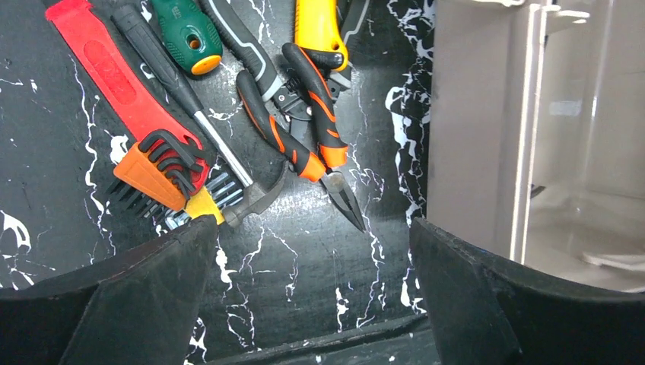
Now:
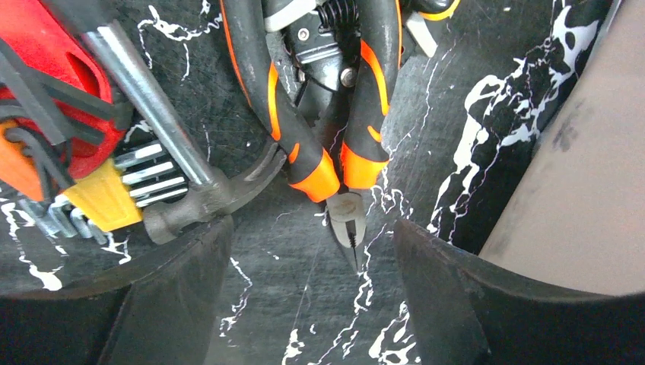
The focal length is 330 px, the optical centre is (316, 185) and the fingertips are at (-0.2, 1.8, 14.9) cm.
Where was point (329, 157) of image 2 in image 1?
[315, 154]
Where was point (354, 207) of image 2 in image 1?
[340, 181]
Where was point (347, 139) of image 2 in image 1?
[319, 141]
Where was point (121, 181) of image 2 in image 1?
[211, 197]
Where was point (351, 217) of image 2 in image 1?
[340, 188]
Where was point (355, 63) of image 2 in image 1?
[311, 103]
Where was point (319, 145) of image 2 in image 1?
[306, 149]
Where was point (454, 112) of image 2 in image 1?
[382, 113]
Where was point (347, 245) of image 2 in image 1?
[347, 209]
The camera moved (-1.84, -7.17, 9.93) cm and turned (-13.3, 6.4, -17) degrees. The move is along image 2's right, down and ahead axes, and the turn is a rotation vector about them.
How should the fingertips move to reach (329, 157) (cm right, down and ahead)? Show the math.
Match in image 1: (315, 154)
Lens distortion: small
Without the rotation = (315, 154) rotated by (13.3, -6.4, 17) degrees = (299, 70)
Shift in y = 70 - 157 = -87 px
Pixels from centre = 70 - 185 = -115 px
Depth = (focal length * move down - pixels from centre * move ahead) / shift = (330 * (-7.17) - (-115) * 9.93) / (-87) = (-2366.1 - (-1141.95)) / (-87) = -1224.15 / (-87) = 14.1 cm
Right of the camera = (x - centre x) * depth / focal length = (329 - 316) * 14.1 / 330 = 0.6 cm
Down from the camera = (y - centre y) * depth / focal length = (157 - 185) * 14.1 / 330 = -1.2 cm
Offset = (right, down, depth) - fingertips = (0.6, -1.2, 14.1) - (-0.2, 1.8, 14.9) = (0.8, -3.0, -0.8) cm
Between the fingers? no
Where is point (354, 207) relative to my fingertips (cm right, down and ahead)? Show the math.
Match in image 1: (340, 181)
Lens distortion: small
Without the rotation = (340, 181) rotated by (13.3, -6.4, 17) degrees = (315, 106)
Shift in y = 106 - 207 = -101 px
Pixels from centre = 106 - 185 = -79 px
Depth = (focal length * move down - pixels from centre * move ahead) / shift = (330 * (-7.17) - (-79) * 9.93) / (-101) = (-2366.1 - (-784.47)) / (-101) = -1581.63 / (-101) = 15.7 cm
Right of the camera = (x - centre x) * depth / focal length = (354 - 316) * 15.7 / 330 = 1.8 cm
Down from the camera = (y - centre y) * depth / focal length = (207 - 185) * 15.7 / 330 = 1.0 cm
Offset = (right, down, depth) - fingertips = (1.8, 1.0, 15.7) - (-0.2, 1.8, 14.9) = (2.0, -0.8, 0.8) cm
Between the fingers? maybe
